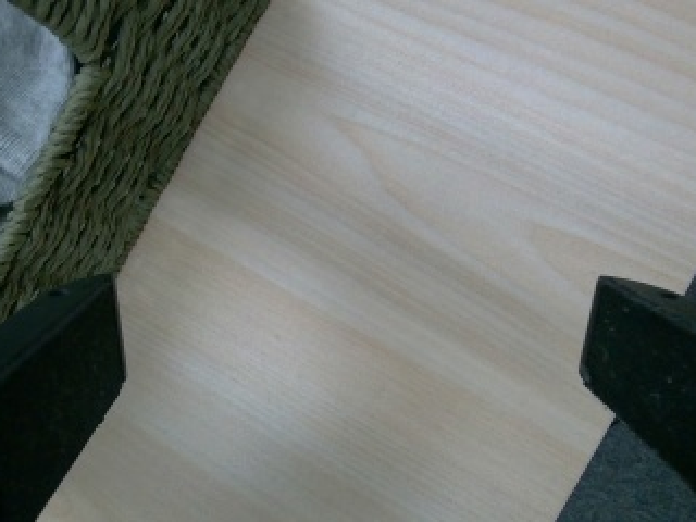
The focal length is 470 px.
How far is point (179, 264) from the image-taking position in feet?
0.62

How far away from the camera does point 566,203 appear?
0.18 meters

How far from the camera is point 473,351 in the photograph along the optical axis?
181 millimetres

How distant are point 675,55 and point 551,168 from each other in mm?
59

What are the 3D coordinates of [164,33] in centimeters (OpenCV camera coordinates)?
(-5.7, -7.1, 14.2)

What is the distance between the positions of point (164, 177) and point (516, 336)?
0.15 metres

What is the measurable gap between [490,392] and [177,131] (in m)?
0.15

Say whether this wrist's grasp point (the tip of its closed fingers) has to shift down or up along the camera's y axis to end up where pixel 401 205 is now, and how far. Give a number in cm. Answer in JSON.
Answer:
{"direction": "up", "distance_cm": 2.8}

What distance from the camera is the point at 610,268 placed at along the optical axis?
179 millimetres

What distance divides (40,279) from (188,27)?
0.10m

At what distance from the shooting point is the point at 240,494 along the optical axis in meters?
0.18

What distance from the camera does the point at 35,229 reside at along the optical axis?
0.13m

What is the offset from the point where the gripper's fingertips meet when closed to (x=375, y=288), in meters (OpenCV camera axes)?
(0.010, 0.004, 0.072)

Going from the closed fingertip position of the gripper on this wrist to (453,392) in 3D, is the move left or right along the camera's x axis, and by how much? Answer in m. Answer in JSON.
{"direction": "right", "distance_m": 0.040}

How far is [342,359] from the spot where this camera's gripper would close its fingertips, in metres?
0.08

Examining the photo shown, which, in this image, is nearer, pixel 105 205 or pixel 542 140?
pixel 105 205

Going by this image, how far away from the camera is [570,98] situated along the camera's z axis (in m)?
0.18

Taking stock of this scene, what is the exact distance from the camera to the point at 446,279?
0.18 meters

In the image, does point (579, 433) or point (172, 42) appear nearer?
point (172, 42)

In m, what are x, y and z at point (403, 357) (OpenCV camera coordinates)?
(0.021, 0.037, 0.183)

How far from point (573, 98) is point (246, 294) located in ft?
0.47

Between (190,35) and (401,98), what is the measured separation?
0.266 ft

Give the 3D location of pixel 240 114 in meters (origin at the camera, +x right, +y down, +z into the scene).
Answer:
(-0.044, -0.060, 0.190)

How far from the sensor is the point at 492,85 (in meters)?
0.18
